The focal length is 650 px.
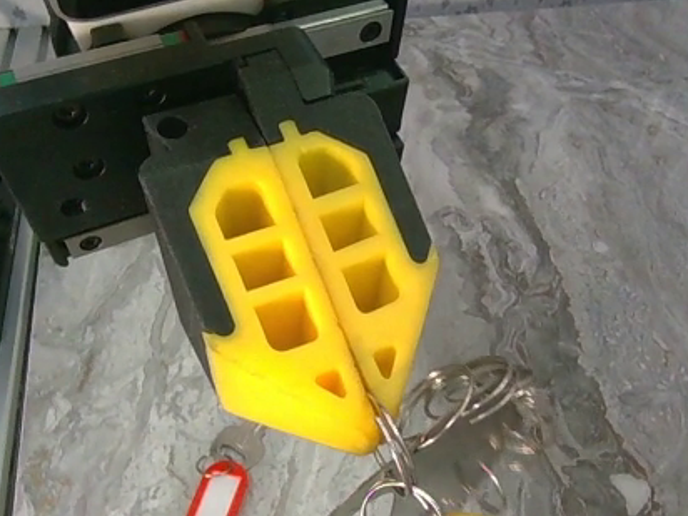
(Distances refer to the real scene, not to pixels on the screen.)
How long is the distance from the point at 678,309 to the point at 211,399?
0.940ft

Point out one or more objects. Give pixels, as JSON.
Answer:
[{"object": "keyring", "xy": [470, 404]}]

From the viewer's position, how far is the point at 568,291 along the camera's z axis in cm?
40.7

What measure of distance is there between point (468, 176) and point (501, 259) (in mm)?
90

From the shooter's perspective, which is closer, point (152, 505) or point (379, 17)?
point (379, 17)

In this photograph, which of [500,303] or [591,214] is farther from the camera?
[591,214]

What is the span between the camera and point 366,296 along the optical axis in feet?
0.457

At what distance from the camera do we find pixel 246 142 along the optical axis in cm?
13.4

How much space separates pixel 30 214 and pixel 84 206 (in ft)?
0.038

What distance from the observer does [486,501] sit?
305 mm

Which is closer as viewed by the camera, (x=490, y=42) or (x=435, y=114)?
(x=435, y=114)

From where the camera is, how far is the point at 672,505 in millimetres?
305

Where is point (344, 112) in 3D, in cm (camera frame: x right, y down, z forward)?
(0.0, -3.0, 14.0)

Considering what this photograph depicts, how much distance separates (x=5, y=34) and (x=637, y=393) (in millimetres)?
635

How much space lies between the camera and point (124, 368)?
35.8 centimetres

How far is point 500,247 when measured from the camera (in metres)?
0.436

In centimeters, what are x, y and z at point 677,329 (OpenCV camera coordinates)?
(20.1, 4.3, 38.7)

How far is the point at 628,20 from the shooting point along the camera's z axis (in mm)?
698
